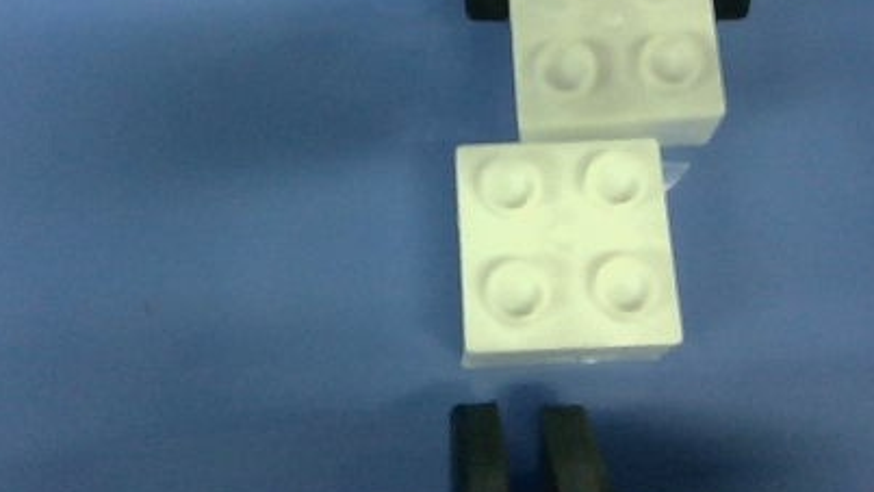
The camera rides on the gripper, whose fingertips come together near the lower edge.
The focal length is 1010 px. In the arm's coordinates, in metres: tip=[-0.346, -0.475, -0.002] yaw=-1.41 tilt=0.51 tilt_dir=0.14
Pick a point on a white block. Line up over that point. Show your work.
White block: pixel (567, 276)
Going straight down, the gripper lands at: (524, 468)
Error right in the picture ~ 0.005 m
Error up in the picture ~ 0.025 m
Picture right, in the arm's axes = (cos(yaw), sin(yaw)) = (cos(-1.41), sin(-1.41)) = (0.160, -0.987)
Picture up, in the arm's axes = (-sin(yaw), cos(yaw)) = (0.987, 0.160)
Move = error right * picture right + error up * picture up = 0.005 * (0.160, -0.987) + 0.025 * (0.987, 0.160) = (0.025, -0.001) m
Target = tip + move = (-0.346, -0.475) + (0.025, -0.001) = (-0.321, -0.476) m
Length of the move = sqrt(0.025**2 + (-0.001)**2) = 0.025 m
Lined up to begin with (within 0.02 m)? 0.025 >= 0.02, so no
